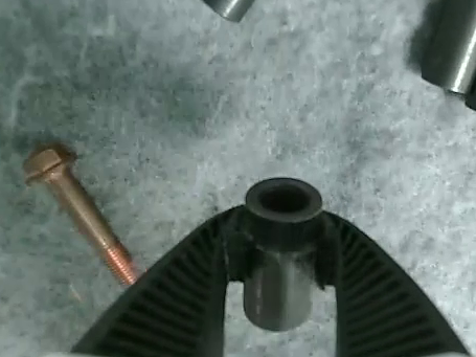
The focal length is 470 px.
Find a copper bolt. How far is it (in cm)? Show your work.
Position in the image: (77, 209)
Edges: (36, 152), (127, 250)
Size in pixels = √((127 - 36)² + (250 - 152)²) = 134 px
Physical size ≈ 5.5 cm
Distance = focal length · physical size / size in pixels = 470 · 5.5 / 134 = 19.3 cm
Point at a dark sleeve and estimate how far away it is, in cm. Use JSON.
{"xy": [280, 263], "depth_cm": 10.8}
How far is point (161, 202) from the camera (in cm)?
19.6
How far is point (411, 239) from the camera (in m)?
0.189
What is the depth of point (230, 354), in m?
0.214
